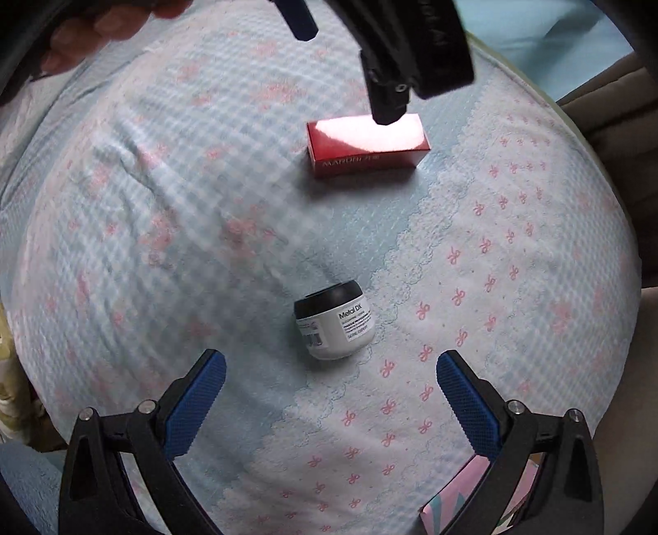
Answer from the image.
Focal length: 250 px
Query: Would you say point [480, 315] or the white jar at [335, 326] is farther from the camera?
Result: point [480, 315]
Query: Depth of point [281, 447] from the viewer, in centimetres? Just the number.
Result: 20.3
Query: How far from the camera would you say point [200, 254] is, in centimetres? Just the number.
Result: 21.2
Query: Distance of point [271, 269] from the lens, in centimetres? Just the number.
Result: 21.5
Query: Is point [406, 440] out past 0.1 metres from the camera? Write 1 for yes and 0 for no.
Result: 1
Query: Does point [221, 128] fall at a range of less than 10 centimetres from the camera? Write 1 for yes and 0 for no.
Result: 0
